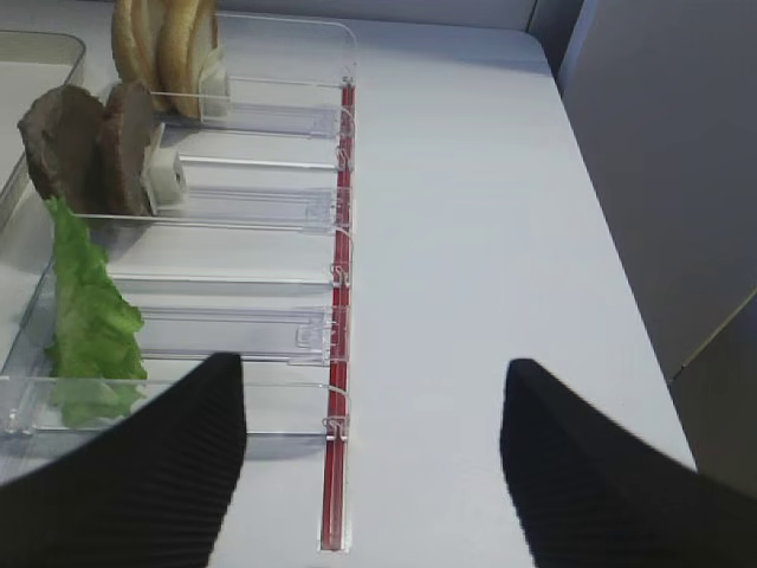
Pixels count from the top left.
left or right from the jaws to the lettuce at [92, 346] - left
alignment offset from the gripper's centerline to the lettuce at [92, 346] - 13.7 centimetres to the left and 7.0 centimetres down
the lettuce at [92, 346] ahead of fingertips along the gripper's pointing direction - 14.1 centimetres
